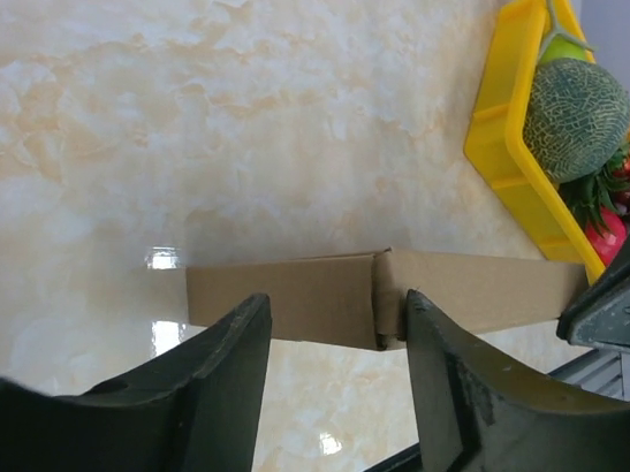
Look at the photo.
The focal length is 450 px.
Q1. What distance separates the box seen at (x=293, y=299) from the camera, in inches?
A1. 6.8 inches

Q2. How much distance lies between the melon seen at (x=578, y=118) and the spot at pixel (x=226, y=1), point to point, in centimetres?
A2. 30.9 centimetres

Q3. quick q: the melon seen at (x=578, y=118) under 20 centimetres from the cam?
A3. No

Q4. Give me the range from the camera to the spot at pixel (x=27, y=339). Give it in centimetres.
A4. 19.1 centimetres

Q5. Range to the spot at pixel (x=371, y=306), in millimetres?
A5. 143 millimetres

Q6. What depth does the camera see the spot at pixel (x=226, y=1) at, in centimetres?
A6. 27.0 centimetres

